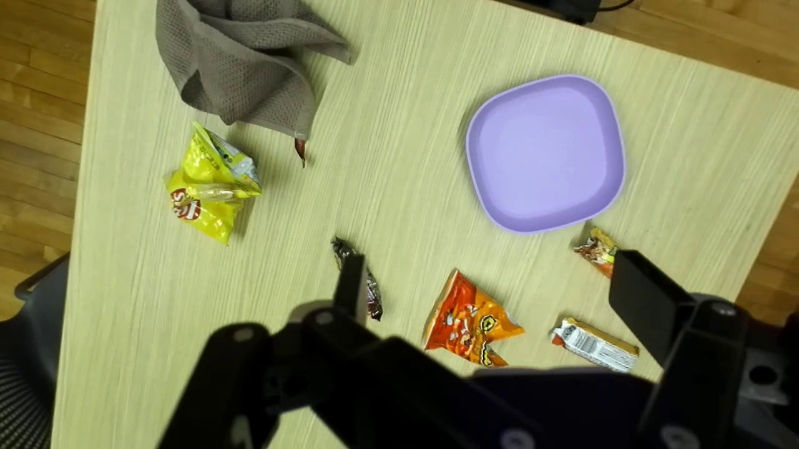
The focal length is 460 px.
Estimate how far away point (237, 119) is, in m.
0.572
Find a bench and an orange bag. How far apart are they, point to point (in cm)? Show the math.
Bench: at (387, 155), depth ~ 59.7 cm
Orange bag: at (471, 321), depth ~ 59.5 cm
Gap across the image ~ 24.3 cm
Depth gap = 59.7 - 59.5 = 0.2 cm
Distance = sqrt(gap across the image**2 + depth gap**2) = sqrt(24.3**2 + 0.2**2) = 24.3 cm
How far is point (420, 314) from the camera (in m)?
0.648
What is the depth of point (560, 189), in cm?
59.5
